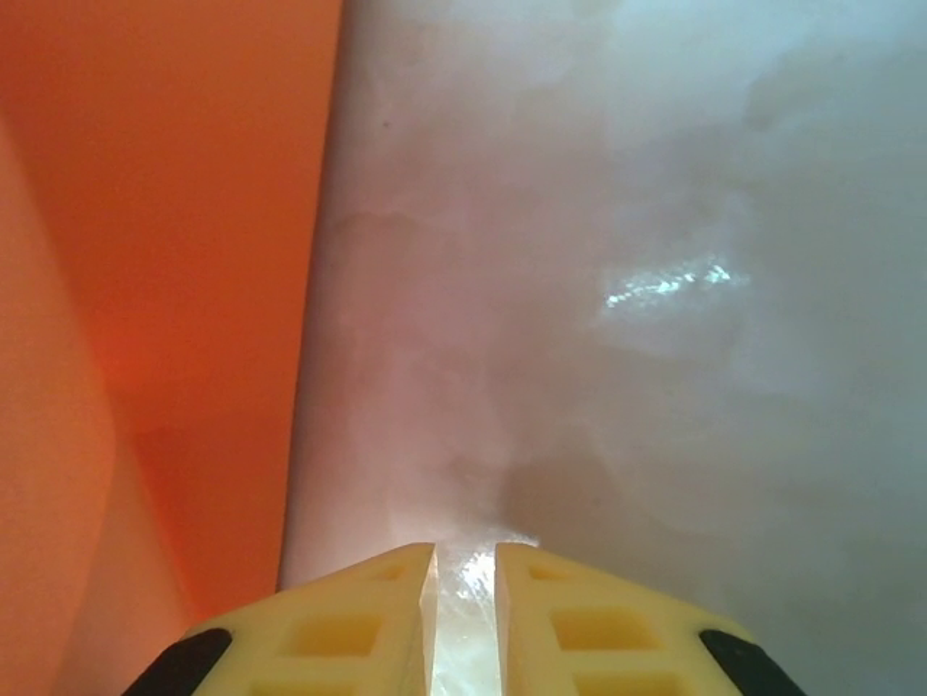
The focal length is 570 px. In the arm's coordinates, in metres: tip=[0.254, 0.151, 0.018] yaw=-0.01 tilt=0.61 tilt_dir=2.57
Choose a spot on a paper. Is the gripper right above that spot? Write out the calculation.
Paper: pixel (161, 247)
Where the gripper would land: (499, 541)
Offset right in the picture ≈ -0.068 m
Offset up in the picture ≈ 0.054 m
Picture right, in the arm's axes = (cos(yaw), sin(yaw)) = (cos(-0.01), sin(-0.01)) = (1.000, -0.010)
Picture up, in the arm's axes = (-sin(yaw), cos(yaw)) = (0.010, 1.000)
Move = offset right · picture right + offset up · picture up = -0.068 · (1.000, -0.010) + 0.054 · (0.010, 1.000) = (-0.067, 0.055) m
New position = tip + move = (0.254, 0.151) + (-0.067, 0.055) = (0.187, 0.206) m
Length of the move = √((-0.067)² + 0.055²) = 0.087 m
Lined up (within 0.02 m)? 0.087 ≥ 0.02, so no
